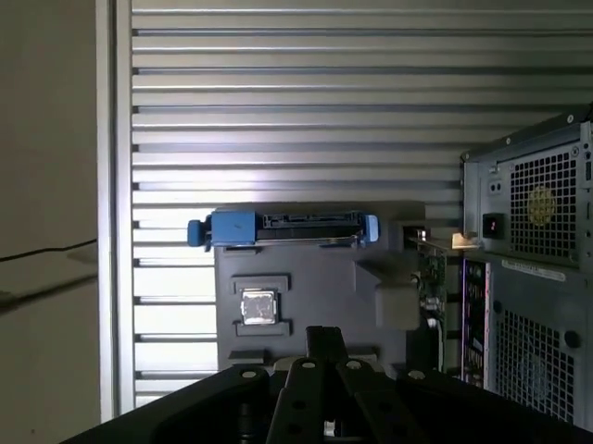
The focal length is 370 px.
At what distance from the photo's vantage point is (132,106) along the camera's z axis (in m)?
0.377

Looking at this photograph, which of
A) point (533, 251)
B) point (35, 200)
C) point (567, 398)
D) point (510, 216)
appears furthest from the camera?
point (35, 200)

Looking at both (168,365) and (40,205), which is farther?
(40,205)

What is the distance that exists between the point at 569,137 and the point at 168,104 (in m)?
0.349

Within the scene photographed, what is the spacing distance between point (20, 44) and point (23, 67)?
0.071 metres

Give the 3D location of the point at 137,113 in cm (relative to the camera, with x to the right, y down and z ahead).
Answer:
(-16.5, -11.7, 37.7)

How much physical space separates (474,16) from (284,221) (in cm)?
32.2

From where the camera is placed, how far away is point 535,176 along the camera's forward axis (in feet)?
0.924

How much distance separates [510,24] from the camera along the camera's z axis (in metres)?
0.373

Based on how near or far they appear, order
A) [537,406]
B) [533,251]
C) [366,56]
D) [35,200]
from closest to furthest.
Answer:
[537,406], [533,251], [366,56], [35,200]

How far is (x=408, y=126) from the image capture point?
1.237 feet

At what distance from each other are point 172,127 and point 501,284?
1.128 feet

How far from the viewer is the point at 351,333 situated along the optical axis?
373 millimetres

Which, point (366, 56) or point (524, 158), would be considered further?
point (366, 56)

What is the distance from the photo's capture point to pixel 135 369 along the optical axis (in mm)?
382

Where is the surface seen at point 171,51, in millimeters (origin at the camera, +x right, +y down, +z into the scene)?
(-129, -181, 375)

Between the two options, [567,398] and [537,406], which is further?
[537,406]

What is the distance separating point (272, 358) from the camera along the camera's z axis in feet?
1.215

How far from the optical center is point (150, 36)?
37.5 centimetres

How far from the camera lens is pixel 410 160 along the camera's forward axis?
0.378 m

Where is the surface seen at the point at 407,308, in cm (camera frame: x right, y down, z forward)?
(7.1, 5.3, 23.6)

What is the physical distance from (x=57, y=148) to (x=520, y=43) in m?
1.295

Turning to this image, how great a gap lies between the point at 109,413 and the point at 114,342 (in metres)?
0.074
